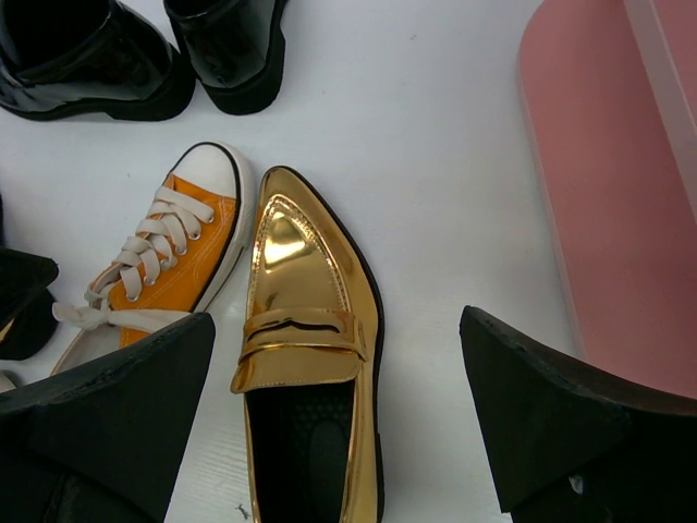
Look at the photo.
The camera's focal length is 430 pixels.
**Take the shiny gold loafer as the reference point: in the frame, is the glossy black shoe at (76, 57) up or down from it? Answer in JSON.**
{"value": "up"}

**How should the gripper move sideways to get away from the glossy black shoe: to the left or to the right? Answer in JSON.**
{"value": "right"}

**The shiny gold loafer is the target. Which way does the orange sneaker have to move in the image to reach it, right or left? Answer in JSON.**
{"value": "right"}

**Which vertical direction in the frame gets the orange sneaker over to the glossy black shoe? Answer in JSON.**
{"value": "up"}

